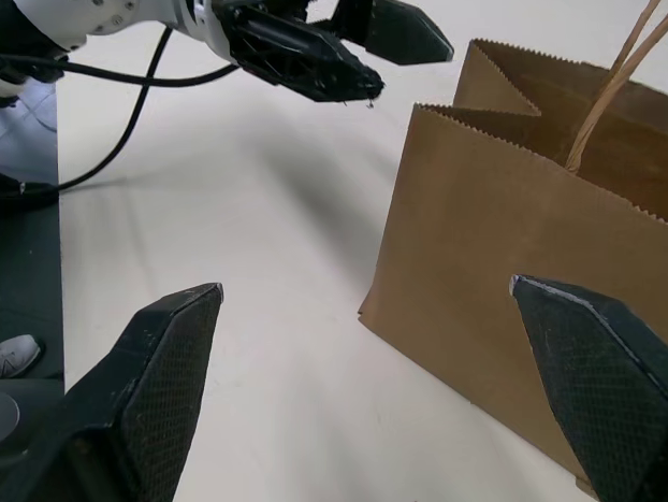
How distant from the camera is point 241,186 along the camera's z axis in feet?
1.075

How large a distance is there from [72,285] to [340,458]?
20.3 cm

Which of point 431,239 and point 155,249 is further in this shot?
point 155,249

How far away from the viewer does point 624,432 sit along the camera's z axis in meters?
0.066

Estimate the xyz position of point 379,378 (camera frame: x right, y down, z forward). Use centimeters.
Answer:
(2.5, 7.0, 23.2)

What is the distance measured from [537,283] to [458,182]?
6.7cm

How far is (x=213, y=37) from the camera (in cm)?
21.5

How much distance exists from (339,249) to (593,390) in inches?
8.79

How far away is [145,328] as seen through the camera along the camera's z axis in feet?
0.236

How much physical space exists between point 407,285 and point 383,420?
2.91 inches

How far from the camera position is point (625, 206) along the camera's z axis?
0.398ft

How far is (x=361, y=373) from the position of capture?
0.770ft

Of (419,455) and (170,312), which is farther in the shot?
(419,455)

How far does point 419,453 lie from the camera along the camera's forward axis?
0.209 meters

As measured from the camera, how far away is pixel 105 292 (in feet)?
0.888

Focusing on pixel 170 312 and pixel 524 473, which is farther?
pixel 524 473

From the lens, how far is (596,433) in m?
0.072

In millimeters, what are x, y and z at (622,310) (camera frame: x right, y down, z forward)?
(51, 11, 76)

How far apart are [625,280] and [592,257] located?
0.037ft

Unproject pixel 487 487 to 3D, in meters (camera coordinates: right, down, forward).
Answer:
(0.072, 0.111, 0.199)

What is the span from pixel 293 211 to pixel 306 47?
0.143 m

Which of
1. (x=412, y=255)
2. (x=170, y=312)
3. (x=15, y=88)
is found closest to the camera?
(x=170, y=312)

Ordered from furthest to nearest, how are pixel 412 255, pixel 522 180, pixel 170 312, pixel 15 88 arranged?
pixel 15 88, pixel 412 255, pixel 522 180, pixel 170 312
